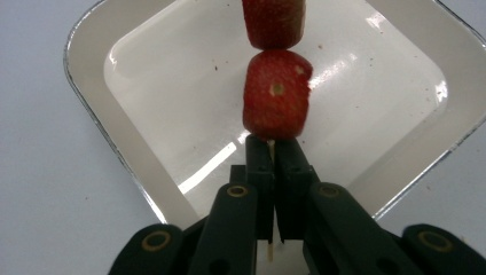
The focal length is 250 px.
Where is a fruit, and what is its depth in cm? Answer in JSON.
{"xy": [279, 72], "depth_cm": 7.3}
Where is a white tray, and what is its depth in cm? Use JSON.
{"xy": [159, 54], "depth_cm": 12.9}
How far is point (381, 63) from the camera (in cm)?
12.2
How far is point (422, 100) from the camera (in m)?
0.118
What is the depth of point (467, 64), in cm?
11.0
